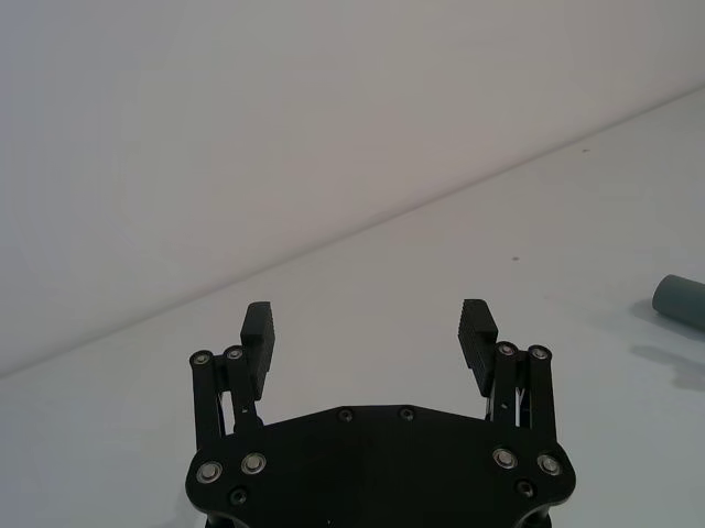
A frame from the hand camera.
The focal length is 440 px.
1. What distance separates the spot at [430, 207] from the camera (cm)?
Close to 52.9 cm.
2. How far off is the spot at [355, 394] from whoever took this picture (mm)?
It's about 309 mm away.
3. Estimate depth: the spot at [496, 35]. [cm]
Depth: 46.7 cm.
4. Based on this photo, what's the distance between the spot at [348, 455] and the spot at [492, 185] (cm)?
49.3 cm
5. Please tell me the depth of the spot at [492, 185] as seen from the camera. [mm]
I'd say 539 mm.
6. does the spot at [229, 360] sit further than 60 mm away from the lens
Yes.
